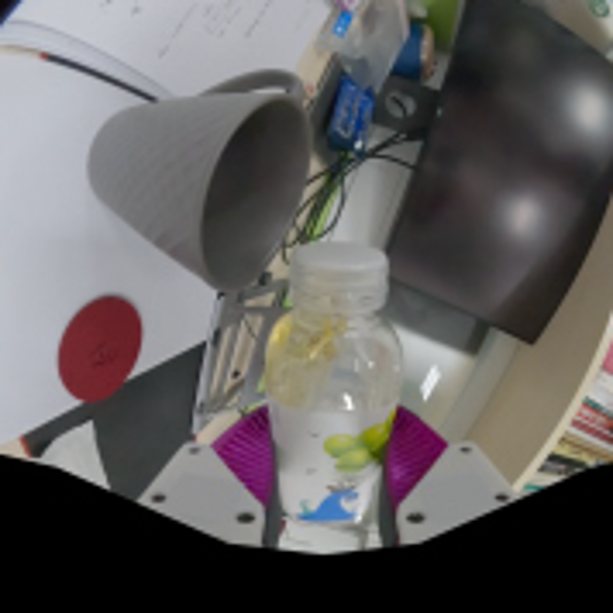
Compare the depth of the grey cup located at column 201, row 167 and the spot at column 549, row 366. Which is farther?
I'd go with the spot at column 549, row 366.
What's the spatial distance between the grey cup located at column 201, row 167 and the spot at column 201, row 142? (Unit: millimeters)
Best guess: 9 millimeters.
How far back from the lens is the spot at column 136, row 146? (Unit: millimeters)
That's 89 millimeters.
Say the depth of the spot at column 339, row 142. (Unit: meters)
Maybe 0.370 meters.
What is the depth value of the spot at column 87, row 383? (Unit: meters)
Its depth is about 0.167 meters.
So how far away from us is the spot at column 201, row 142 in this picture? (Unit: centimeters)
7.5 centimeters, roughly.
